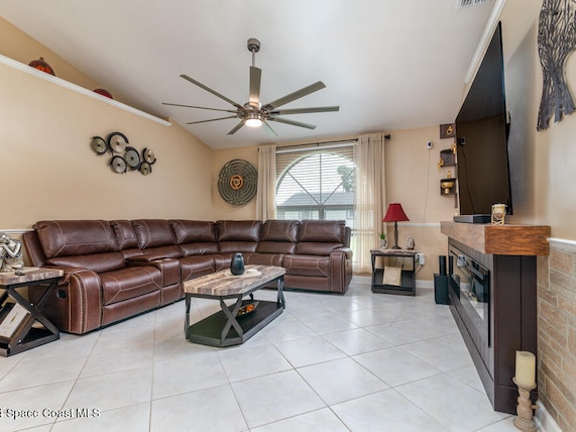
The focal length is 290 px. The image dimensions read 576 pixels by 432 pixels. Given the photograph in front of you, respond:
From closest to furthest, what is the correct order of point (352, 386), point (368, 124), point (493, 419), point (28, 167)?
point (493, 419) < point (352, 386) < point (28, 167) < point (368, 124)

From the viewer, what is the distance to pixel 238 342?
2403 millimetres

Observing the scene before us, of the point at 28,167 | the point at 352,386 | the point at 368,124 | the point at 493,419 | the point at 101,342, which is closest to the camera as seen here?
the point at 493,419

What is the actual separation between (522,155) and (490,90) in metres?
0.47

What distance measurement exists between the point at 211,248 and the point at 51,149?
95.5 inches

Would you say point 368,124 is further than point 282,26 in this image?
Yes

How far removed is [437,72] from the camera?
10.9ft

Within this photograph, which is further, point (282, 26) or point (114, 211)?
point (114, 211)

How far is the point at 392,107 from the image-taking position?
13.4ft

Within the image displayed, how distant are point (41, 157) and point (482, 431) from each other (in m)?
4.37

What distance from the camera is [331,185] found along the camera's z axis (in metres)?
5.14

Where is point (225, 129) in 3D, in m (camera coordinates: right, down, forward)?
(-1.12, -1.55, 5.21)

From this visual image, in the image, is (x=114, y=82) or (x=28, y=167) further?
(x=114, y=82)

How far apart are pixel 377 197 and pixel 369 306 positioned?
1.84 m

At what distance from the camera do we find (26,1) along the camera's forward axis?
2.92 metres

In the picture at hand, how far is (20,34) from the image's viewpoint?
3233 millimetres

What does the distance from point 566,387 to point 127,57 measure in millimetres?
4748

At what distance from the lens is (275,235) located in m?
4.90

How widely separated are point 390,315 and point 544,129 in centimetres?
225

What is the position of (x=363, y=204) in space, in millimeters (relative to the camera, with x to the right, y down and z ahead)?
(1233, -189, 4728)

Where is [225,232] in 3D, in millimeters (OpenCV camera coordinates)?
(-1108, 294, 5143)

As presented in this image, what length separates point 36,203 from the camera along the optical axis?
3.11 m

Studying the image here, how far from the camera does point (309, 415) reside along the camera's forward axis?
1.54 meters
